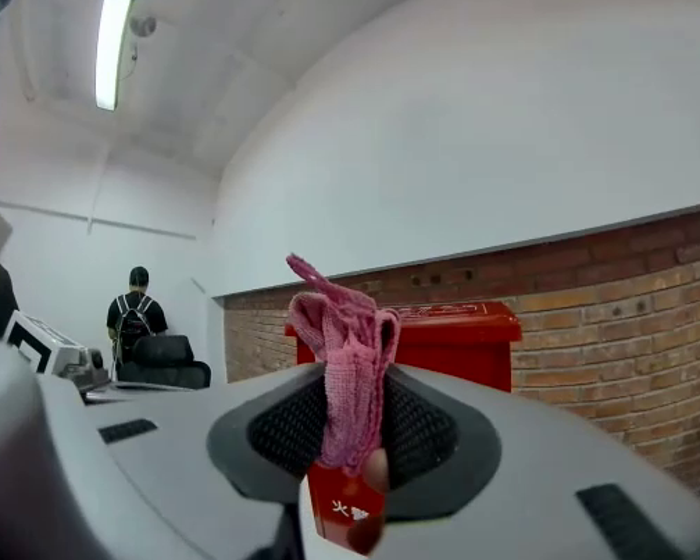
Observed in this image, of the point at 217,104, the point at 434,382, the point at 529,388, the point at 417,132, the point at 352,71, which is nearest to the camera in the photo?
the point at 434,382

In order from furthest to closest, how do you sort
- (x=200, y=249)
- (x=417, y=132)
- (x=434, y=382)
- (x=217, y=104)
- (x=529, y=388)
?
1. (x=200, y=249)
2. (x=217, y=104)
3. (x=417, y=132)
4. (x=529, y=388)
5. (x=434, y=382)

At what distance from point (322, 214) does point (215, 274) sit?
5.729 feet

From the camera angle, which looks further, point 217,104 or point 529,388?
point 217,104

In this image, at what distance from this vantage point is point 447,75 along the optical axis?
555 millimetres

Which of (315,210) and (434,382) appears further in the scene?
(315,210)

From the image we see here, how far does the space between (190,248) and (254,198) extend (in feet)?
4.47

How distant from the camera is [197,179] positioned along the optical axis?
89.92 inches

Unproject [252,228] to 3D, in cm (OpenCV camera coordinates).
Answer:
(-75.3, -38.4, 150.1)

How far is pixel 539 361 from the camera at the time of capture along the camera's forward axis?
1.583ft

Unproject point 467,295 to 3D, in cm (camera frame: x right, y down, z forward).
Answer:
(39.1, 5.7, 64.9)

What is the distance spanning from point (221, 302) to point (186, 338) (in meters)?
1.35

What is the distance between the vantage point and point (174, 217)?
2.06 metres

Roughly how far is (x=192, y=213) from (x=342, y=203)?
2.43 meters

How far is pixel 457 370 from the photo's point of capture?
0.22m

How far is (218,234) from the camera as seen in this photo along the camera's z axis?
7.011 feet

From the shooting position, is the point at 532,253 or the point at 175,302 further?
the point at 175,302

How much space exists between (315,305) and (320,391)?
42 millimetres

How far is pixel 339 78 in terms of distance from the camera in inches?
38.92

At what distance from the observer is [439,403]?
0.07m

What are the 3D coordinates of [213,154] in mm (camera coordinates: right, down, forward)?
(-1802, -1588, 2188)

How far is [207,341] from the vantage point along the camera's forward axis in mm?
2144

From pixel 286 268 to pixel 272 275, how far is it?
0.514 feet
